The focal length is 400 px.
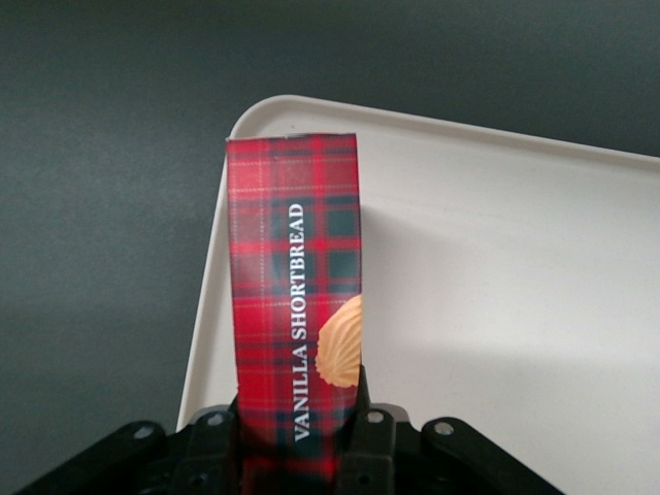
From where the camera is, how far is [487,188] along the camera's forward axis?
0.240 m

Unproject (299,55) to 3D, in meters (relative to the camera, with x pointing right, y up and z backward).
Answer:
(-0.020, 0.121, -0.244)

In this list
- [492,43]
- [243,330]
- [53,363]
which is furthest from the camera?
[492,43]

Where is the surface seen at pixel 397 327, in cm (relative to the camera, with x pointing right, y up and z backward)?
(3.7, -4.3, -23.1)

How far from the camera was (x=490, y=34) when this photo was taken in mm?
249

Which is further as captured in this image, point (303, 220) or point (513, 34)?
point (513, 34)

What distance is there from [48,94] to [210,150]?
10.2 cm

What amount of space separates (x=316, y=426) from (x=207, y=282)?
12.4 centimetres

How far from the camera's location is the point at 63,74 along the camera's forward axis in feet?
0.780

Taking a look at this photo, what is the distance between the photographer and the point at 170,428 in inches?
8.86

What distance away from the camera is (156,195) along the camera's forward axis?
0.234 metres

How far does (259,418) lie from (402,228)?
5.73 inches

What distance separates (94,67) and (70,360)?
173 millimetres

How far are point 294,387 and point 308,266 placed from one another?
0.121ft

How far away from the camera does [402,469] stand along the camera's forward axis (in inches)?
4.11

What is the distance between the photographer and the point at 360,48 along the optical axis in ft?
0.804

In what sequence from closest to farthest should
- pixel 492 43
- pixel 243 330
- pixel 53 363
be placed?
pixel 243 330
pixel 53 363
pixel 492 43

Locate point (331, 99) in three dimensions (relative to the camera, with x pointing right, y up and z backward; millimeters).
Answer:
(-1, 93, -242)

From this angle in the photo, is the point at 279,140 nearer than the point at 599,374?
Yes

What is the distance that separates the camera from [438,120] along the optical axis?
0.234 meters

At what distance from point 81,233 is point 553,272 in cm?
27.9

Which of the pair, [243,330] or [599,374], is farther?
[599,374]

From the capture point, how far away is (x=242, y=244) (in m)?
0.121
